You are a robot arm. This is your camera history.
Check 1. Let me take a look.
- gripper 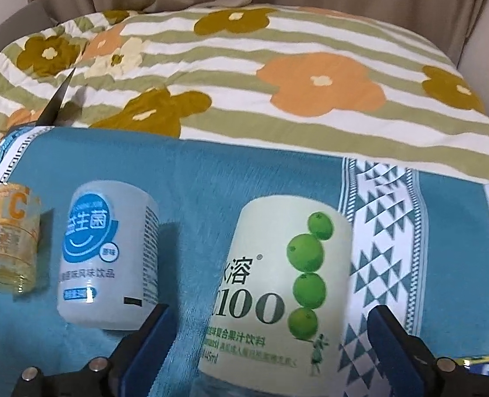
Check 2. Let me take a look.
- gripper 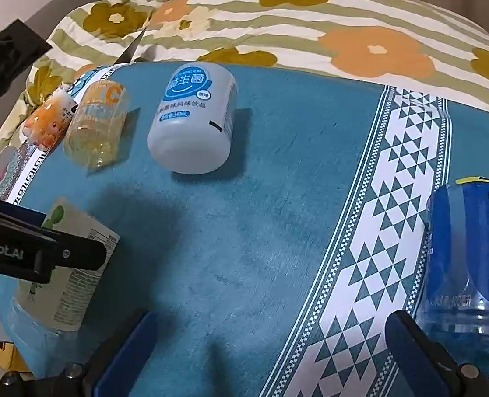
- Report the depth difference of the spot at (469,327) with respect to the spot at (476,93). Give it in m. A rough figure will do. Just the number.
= -0.32
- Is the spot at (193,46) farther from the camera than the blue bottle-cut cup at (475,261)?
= yes
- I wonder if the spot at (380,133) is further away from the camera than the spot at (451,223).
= yes
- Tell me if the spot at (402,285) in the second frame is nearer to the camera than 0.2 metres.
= yes
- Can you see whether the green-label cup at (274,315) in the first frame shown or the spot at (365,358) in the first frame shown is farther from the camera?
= spot at (365,358) in the first frame shown
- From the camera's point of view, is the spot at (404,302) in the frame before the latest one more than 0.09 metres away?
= yes
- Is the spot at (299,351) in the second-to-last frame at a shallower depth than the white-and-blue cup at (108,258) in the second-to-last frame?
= yes
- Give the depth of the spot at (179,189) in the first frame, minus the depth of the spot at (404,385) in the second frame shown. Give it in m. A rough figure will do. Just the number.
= 0.10
